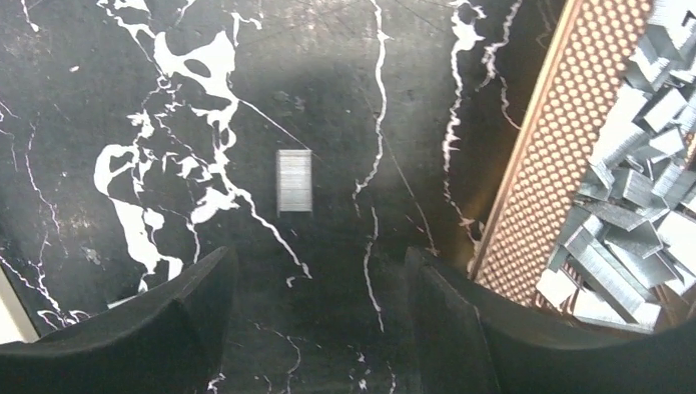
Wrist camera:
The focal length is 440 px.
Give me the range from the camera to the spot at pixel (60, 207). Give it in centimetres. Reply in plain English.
The spot at pixel (60, 207) sits 15.9 cm from the camera.

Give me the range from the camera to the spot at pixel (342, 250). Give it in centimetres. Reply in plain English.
The spot at pixel (342, 250) sits 17.1 cm from the camera.

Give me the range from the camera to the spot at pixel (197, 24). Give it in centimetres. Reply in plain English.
The spot at pixel (197, 24) sits 14.5 cm from the camera.

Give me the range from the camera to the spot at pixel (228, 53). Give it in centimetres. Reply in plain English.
The spot at pixel (228, 53) sits 14.8 cm from the camera.

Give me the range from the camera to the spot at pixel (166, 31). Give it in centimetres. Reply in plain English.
The spot at pixel (166, 31) sits 14.5 cm from the camera.

